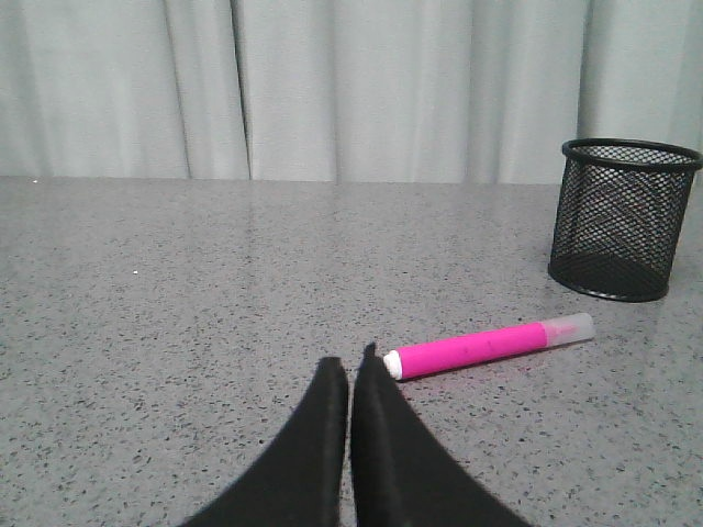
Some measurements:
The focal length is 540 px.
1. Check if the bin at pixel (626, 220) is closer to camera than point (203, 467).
no
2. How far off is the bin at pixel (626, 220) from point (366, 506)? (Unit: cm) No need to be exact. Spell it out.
thirty-two centimetres
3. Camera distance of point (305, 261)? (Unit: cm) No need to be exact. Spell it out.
forty-three centimetres
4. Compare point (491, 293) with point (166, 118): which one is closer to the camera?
point (491, 293)
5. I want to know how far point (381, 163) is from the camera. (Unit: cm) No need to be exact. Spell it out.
sixty-seven centimetres
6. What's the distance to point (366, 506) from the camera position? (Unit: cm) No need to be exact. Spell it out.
nine centimetres
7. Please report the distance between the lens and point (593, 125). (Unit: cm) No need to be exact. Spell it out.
sixty-seven centimetres
